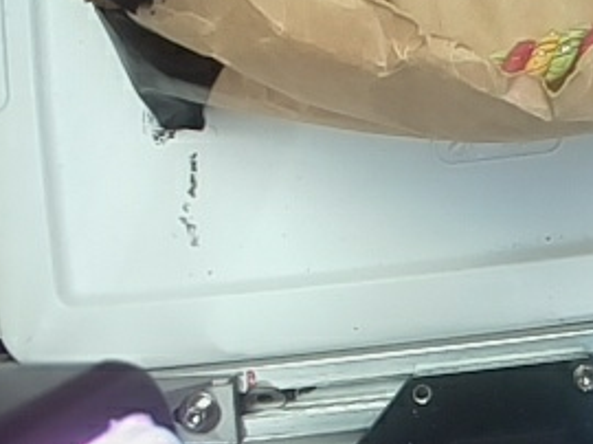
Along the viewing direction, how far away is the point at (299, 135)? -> About 0.283 meters from the camera.
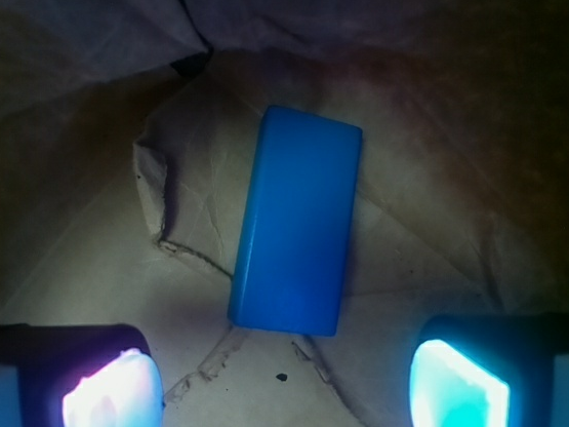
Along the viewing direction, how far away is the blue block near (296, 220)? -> About 0.093 meters from the camera.
